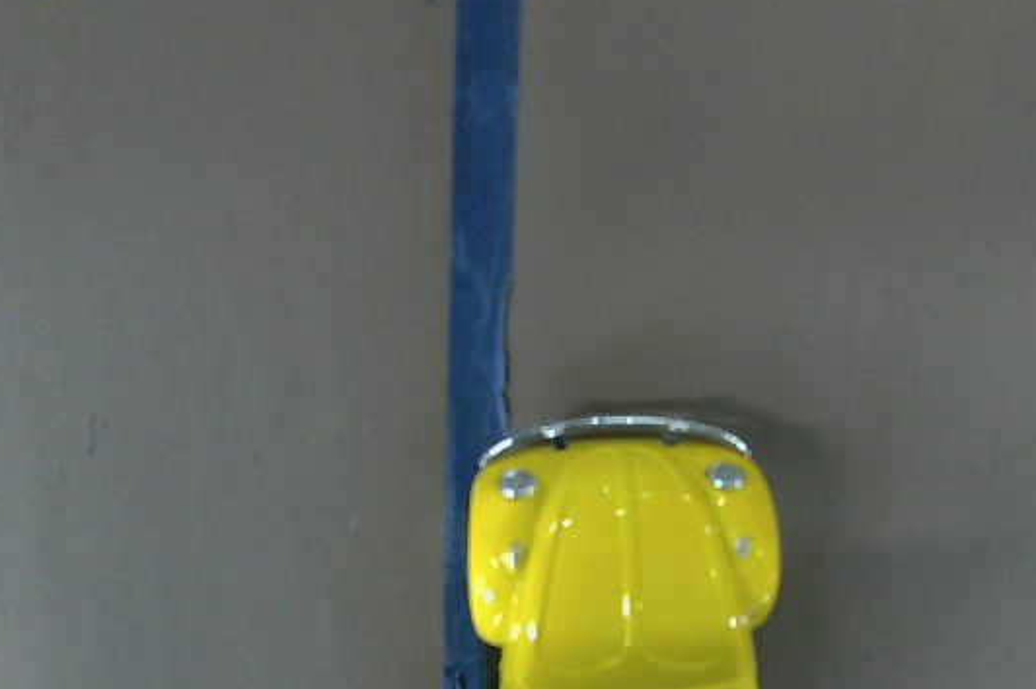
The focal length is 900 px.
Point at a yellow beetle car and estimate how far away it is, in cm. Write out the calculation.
Location: (624, 536)
Opposite edges: (499, 670), (754, 670)
Apparent size = 754 - 499 = 255 px
Real size: about 3.6 cm
Depth = focal length * real size / apparent size = 900 * 3.6 / 255 = 12.7 cm
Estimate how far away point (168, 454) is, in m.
0.148
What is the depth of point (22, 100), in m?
0.137
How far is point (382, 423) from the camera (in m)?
0.150
